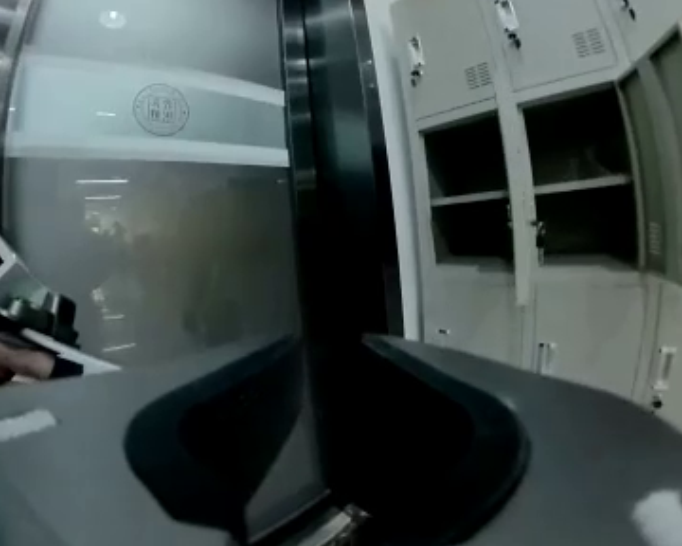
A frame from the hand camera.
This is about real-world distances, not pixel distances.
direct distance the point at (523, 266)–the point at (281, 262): 64 cm
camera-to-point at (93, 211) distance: 47 cm
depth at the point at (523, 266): 67 cm
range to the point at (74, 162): 42 cm
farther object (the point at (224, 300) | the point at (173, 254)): the point at (224, 300)
